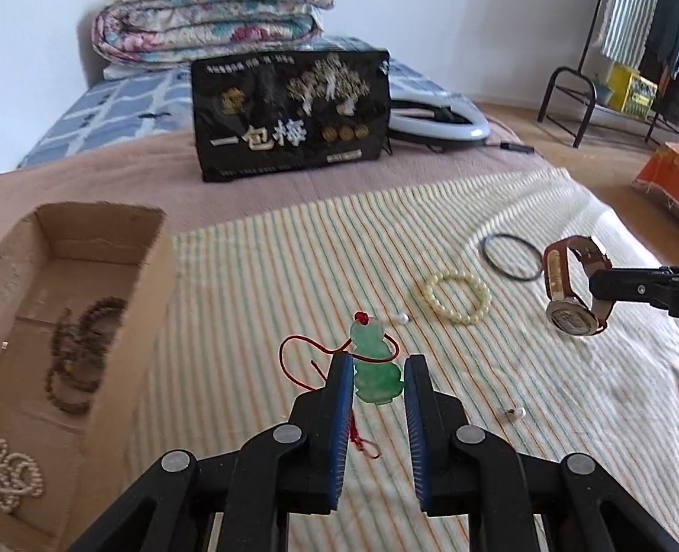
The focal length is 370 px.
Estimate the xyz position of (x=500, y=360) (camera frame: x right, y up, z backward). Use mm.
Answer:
(123, -66, -257)

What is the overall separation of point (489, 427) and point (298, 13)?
115.6 centimetres

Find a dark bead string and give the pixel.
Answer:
[82, 349]

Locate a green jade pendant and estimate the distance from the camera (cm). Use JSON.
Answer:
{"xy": [373, 366], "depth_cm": 12.1}

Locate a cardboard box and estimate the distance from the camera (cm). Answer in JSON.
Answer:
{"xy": [97, 230], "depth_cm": 27.5}

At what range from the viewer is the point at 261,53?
34.0 centimetres

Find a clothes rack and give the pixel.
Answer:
[653,29]

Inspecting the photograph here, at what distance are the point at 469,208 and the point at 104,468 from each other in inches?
16.52

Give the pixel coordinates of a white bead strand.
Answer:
(14, 476)

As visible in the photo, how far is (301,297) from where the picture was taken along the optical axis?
0.292 metres

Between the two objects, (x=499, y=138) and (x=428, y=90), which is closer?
(x=499, y=138)

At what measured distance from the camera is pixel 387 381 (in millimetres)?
119

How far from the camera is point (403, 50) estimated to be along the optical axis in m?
1.523

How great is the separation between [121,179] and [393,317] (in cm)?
39.0

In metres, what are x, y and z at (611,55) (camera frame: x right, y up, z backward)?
(1.419, 1.193, -1.274)

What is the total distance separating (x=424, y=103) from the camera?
0.638 meters

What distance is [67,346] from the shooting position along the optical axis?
0.226 metres

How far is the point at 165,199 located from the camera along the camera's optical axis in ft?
1.250

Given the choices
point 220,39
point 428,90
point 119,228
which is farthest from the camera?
point 220,39

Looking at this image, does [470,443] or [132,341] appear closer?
[470,443]

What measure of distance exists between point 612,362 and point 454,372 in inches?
6.31

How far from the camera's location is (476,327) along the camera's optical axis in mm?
278

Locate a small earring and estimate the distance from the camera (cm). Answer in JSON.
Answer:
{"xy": [512, 412], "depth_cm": 22.4}
